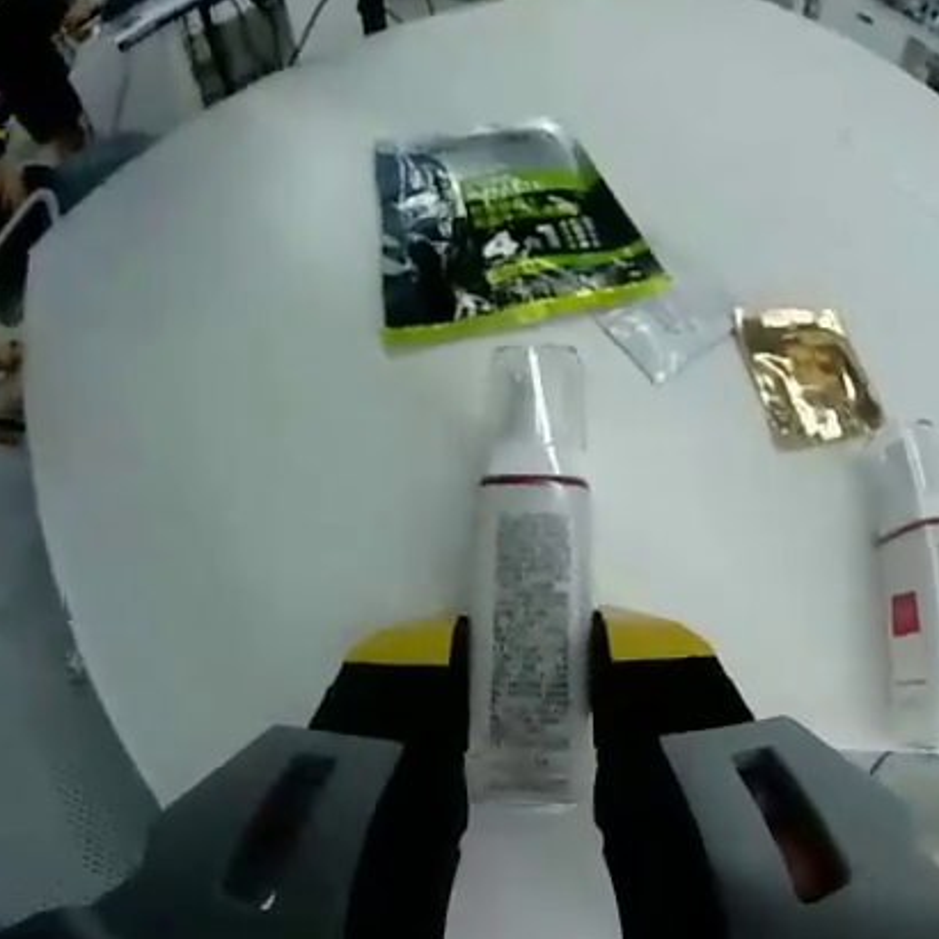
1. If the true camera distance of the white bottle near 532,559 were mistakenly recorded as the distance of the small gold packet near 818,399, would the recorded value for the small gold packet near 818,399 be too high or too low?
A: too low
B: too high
A
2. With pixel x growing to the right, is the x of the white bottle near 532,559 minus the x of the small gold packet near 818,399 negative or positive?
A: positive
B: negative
B
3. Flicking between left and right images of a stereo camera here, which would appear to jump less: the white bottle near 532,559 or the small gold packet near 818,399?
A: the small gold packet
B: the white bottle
A
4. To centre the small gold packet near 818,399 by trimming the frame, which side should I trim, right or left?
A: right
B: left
B
